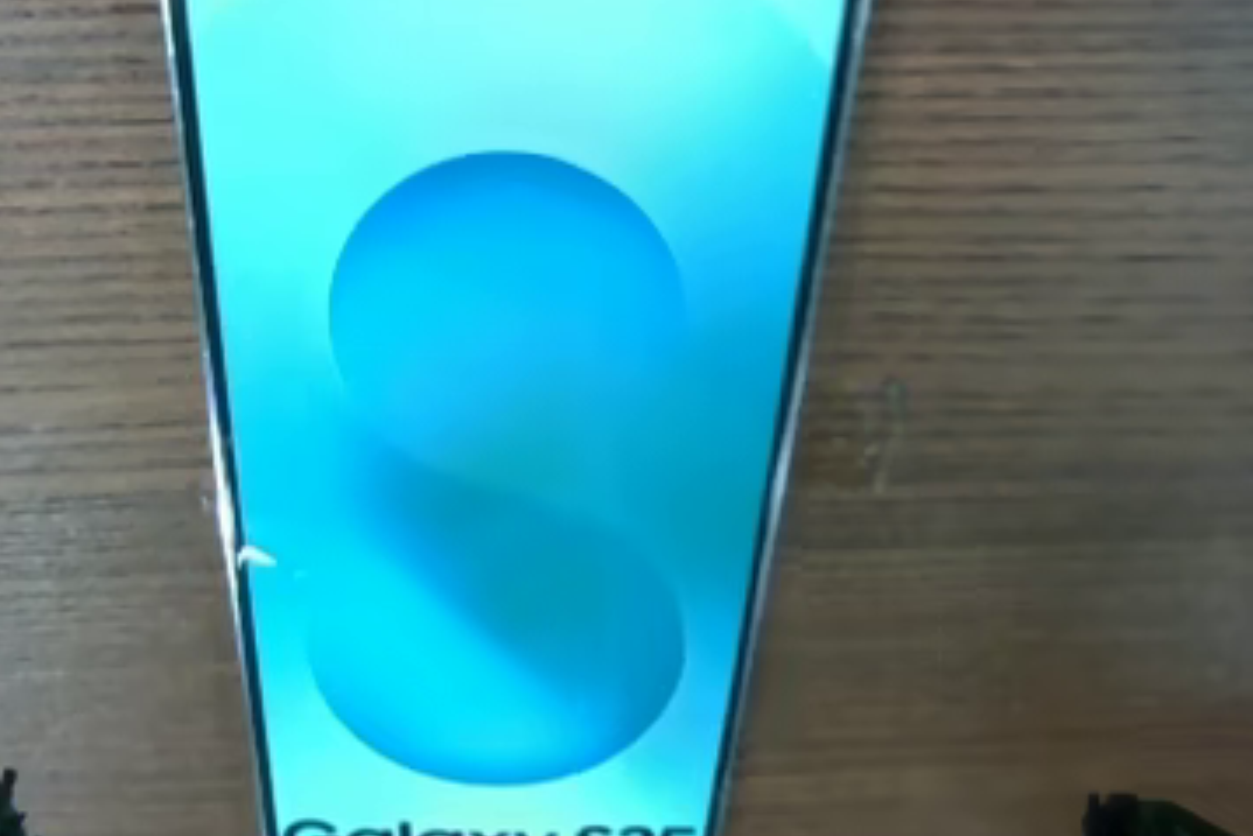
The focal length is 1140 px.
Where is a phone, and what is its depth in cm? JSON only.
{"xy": [512, 75], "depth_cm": 11.9}
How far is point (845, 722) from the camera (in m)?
0.180
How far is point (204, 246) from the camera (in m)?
0.127
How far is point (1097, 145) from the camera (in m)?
0.136
